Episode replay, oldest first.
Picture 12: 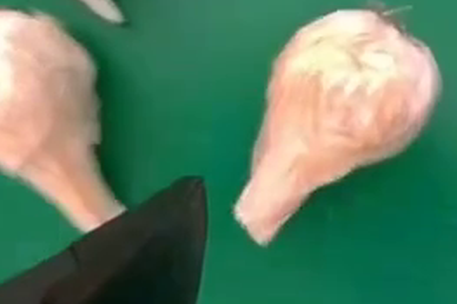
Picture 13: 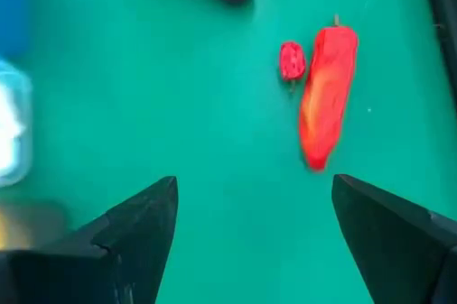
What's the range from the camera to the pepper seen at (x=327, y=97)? 262 millimetres or so.
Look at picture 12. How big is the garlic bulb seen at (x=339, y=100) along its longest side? Looks like 52 millimetres.
